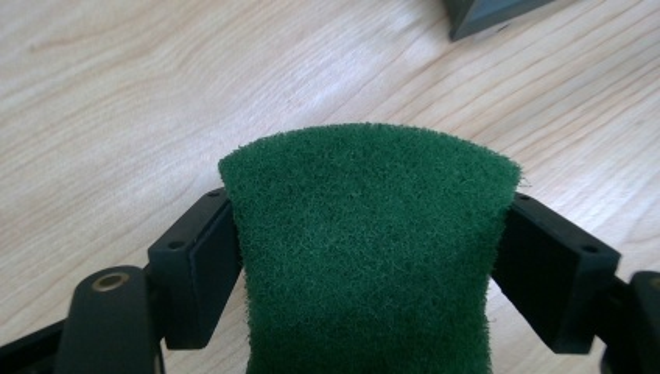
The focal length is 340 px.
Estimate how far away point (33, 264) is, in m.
0.148
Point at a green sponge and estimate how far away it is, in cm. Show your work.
Position in the image: (369, 201)
Edges: (242, 247), (496, 249)
Span in pixels = sqrt((496 - 242)^2 + (249 - 247)^2) = 254 px
Physical span ≈ 6.3 cm
Depth = focal length * physical span / span in pixels = 340 * 6.3 / 254 = 8.4 cm
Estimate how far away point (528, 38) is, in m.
0.156
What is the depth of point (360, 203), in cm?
7.8
